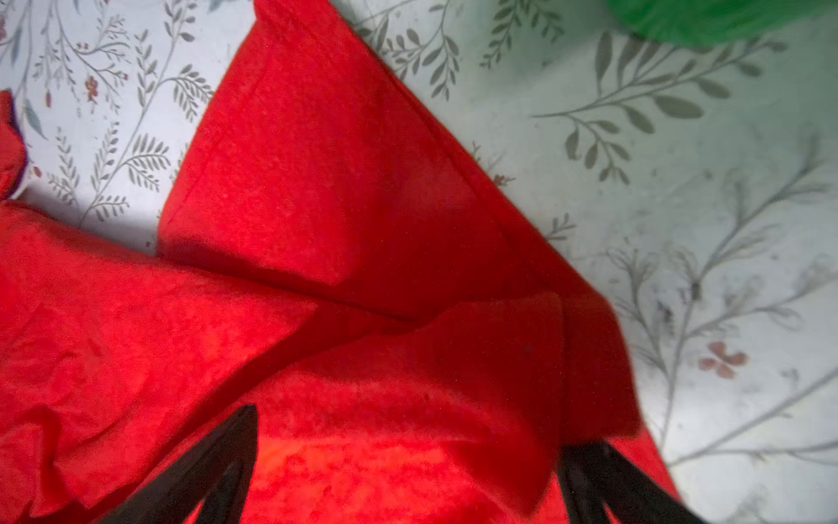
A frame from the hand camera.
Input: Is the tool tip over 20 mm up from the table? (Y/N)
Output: Y.
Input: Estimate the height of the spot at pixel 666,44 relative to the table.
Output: 0 mm.
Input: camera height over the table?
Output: 122 mm.
